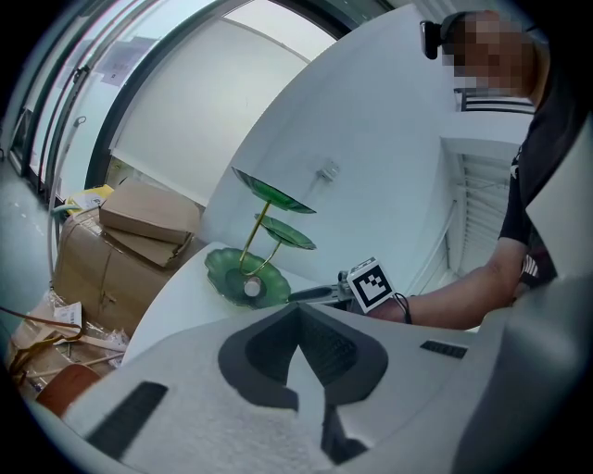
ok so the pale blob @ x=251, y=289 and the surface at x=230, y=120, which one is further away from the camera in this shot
The surface at x=230, y=120.
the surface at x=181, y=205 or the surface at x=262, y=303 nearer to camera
The surface at x=262, y=303.
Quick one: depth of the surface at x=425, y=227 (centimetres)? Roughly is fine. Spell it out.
One hundred fourteen centimetres.
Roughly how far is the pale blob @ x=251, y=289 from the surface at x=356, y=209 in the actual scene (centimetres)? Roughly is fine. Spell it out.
Sixty-seven centimetres.
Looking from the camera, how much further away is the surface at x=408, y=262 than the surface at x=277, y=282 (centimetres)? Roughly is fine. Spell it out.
Eighty-three centimetres.
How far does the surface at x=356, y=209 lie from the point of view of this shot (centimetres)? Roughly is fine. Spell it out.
Seventy-four centimetres.
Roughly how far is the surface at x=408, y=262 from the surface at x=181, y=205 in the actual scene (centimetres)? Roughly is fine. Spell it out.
One hundred eighty-six centimetres.
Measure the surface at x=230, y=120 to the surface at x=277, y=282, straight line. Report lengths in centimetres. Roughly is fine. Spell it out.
Ninety centimetres.
